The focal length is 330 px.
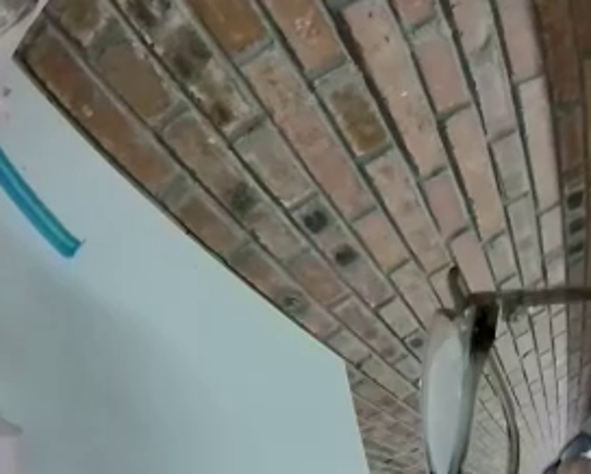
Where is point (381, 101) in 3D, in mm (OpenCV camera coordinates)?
(94, -171, 408)

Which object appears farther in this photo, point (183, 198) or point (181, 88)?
point (183, 198)

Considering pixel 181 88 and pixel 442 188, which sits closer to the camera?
pixel 181 88

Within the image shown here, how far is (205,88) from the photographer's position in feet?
1.309

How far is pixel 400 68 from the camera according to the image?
387 mm

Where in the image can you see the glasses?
(446, 403)

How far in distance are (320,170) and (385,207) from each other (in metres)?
0.110

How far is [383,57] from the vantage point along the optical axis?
38.1cm

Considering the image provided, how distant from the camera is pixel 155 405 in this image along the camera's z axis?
0.305 metres

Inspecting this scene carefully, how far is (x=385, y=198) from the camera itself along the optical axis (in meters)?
0.476

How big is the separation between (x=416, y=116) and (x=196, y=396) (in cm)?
42.1

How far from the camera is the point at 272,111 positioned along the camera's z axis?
41.5cm

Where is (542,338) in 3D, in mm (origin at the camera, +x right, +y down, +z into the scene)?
(668, 256, 700)

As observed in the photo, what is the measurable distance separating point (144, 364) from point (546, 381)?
1195mm

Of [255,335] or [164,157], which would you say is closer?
[164,157]

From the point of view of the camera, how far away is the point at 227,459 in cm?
31.8

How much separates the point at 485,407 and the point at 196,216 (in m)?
1.053

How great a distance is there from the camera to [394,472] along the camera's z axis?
3.837ft
